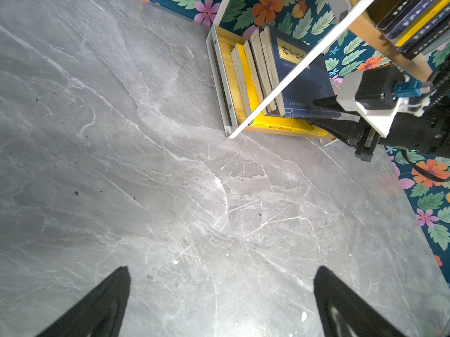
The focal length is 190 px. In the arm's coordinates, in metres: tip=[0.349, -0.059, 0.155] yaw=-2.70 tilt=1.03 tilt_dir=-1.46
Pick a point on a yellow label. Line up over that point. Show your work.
Yellow label: pixel (291, 54)
Where the gripper would land: (158, 277)
Error right in the picture ≈ 0.148 m
Error up in the picture ≈ 0.307 m
Picture right, in the arm's axes = (cos(yaw), sin(yaw)) = (cos(-2.70), sin(-2.70)) = (-0.904, -0.427)
Picture up, in the arm's axes = (-sin(yaw), cos(yaw)) = (0.427, -0.904)
Move = error right × picture right + error up × picture up = 0.148 × (-0.904, -0.427) + 0.307 × (0.427, -0.904) = (-0.003, -0.341) m
New position = tip + move = (0.349, -0.059) + (-0.003, -0.341) = (0.346, -0.400) m
Distance to move = √((-0.003)² + (-0.341)²) = 0.341 m
Lined up before the move (within 0.02 m)? 0.341 ≥ 0.02, so no
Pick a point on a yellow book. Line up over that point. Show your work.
Yellow book: pixel (427, 17)
Where the gripper would land: (158, 277)
Error right in the picture ≈ 0.155 m
Error up in the picture ≈ 0.191 m
Picture right, in the arm's axes = (cos(yaw), sin(yaw)) = (cos(-2.70), sin(-2.70)) = (-0.904, -0.427)
Picture up, in the arm's axes = (-sin(yaw), cos(yaw)) = (0.427, -0.904)
Move = error right × picture right + error up × picture up = 0.155 × (-0.904, -0.427) + 0.191 × (0.427, -0.904) = (-0.059, -0.239) m
New position = tip + move = (0.349, -0.059) + (-0.059, -0.239) = (0.290, -0.298) m
Distance to move = √((-0.059)² + (-0.239)²) = 0.246 m
Lined up before the move (within 0.02 m)? 0.246 ≥ 0.02, so no
